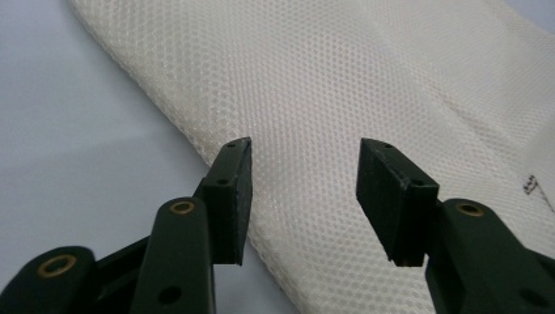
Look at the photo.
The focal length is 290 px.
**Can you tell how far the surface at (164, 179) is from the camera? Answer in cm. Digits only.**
13.8

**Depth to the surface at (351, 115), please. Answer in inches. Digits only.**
7.6

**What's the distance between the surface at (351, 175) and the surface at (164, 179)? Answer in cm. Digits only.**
10.5

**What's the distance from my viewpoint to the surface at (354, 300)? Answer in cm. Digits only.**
12.7

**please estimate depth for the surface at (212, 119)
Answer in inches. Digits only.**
6.1

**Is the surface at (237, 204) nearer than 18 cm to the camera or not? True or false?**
True.

